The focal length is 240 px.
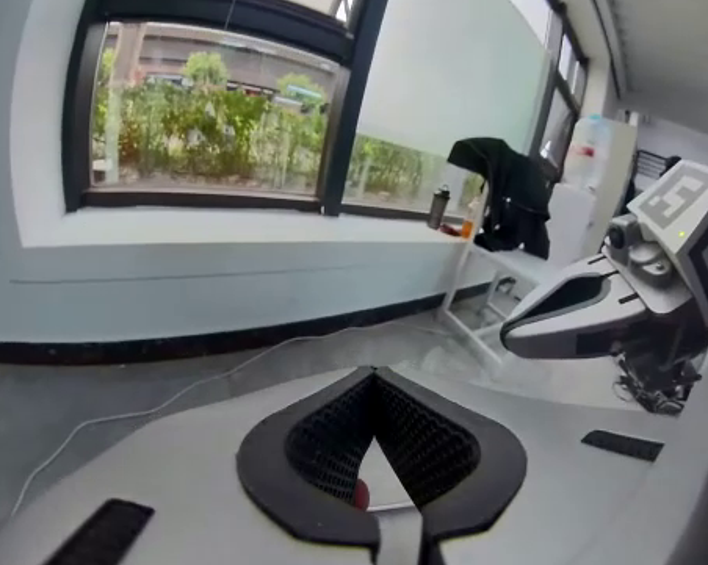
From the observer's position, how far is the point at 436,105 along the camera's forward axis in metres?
0.91

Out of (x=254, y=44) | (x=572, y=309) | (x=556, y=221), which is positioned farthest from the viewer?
(x=556, y=221)

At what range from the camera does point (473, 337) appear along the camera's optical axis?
90.1 centimetres

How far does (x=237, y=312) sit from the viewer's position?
651 millimetres

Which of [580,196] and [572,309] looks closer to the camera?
[572,309]

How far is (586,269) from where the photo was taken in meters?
0.15

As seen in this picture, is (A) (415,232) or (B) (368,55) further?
(A) (415,232)

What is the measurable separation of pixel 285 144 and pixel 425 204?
0.80 meters

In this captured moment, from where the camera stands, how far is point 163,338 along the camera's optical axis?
572mm

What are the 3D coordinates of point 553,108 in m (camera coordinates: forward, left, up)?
(1.355, -1.779, 1.501)

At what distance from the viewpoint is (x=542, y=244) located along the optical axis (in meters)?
0.87

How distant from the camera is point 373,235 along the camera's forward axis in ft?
2.66

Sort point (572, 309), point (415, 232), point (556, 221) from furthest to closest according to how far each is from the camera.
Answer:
point (556, 221), point (415, 232), point (572, 309)

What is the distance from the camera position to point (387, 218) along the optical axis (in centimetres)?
107.7

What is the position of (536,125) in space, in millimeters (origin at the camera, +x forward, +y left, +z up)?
(1303, -1424, 1188)

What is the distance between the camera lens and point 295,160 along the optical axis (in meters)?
0.83

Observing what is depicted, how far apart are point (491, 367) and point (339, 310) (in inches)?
24.52

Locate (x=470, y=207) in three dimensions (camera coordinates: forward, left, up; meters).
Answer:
(1.051, -0.577, 0.364)

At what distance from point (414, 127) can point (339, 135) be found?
0.43 m

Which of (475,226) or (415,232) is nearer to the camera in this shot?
(475,226)

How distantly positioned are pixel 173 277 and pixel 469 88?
1.51 meters

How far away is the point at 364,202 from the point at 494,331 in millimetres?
819

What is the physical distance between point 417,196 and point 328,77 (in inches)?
28.50
